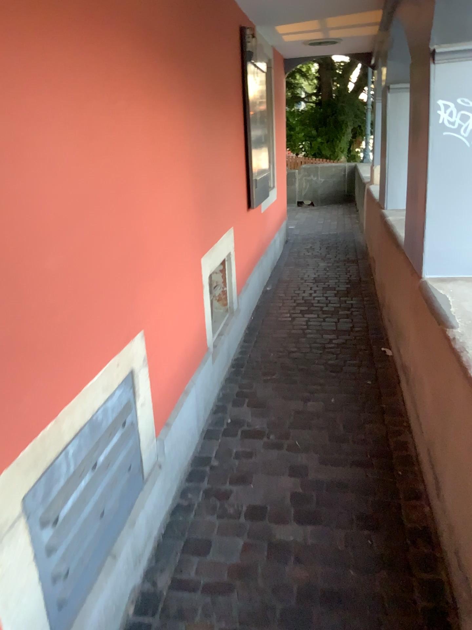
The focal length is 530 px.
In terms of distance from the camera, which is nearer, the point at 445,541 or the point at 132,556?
the point at 132,556

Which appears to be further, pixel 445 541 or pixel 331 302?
pixel 331 302

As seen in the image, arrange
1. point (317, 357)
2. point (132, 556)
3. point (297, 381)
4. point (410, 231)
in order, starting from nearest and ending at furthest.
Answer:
1. point (132, 556)
2. point (410, 231)
3. point (297, 381)
4. point (317, 357)

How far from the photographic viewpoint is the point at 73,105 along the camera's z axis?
1331 millimetres

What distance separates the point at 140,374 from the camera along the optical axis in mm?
1751

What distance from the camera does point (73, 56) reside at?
133 cm

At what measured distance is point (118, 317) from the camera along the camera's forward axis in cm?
162

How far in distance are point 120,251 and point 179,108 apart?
39.1 inches

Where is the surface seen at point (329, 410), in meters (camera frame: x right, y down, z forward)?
(0.48, 0.53, 2.70)

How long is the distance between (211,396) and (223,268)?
0.87m

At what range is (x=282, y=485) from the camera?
2.16 m

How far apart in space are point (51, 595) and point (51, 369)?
51 cm

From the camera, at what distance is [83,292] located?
4.54 feet

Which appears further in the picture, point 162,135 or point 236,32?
point 236,32

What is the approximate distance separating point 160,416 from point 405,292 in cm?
148

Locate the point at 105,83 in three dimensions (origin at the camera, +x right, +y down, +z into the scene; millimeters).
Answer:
(-373, -647, 1520)

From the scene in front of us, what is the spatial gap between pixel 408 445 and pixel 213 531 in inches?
38.7

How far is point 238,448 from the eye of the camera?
96.0 inches

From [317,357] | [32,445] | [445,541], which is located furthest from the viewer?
[317,357]

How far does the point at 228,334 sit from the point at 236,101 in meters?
1.62

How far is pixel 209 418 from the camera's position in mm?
2688

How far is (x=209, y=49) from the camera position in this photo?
9.43 feet

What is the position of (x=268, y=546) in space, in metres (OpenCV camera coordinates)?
(0.12, 0.83, 1.84)
